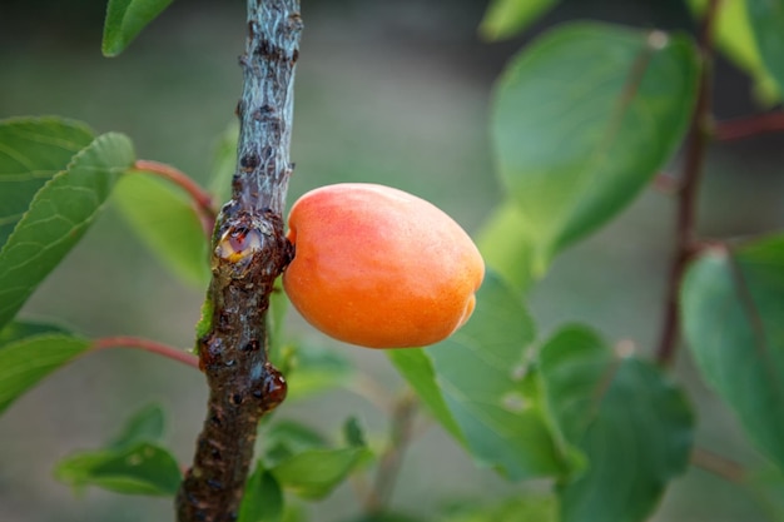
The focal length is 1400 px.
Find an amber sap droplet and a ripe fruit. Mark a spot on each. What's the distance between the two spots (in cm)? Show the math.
Amber sap droplet: at (238, 244), depth ~ 29.7 cm
Ripe fruit: at (381, 266), depth ~ 31.0 cm
Offset across the image ~ 3.0 cm
Depth offset = 31.0 - 29.7 = 1.3 cm
Distance = sqrt(offset across the image**2 + depth offset**2) = sqrt(3.0**2 + 1.3**2) = 3.3 cm
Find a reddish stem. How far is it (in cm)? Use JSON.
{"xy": [148, 348], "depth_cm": 37.5}
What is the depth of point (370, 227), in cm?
31.3
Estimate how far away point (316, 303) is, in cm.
31.5
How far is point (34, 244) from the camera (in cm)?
32.9
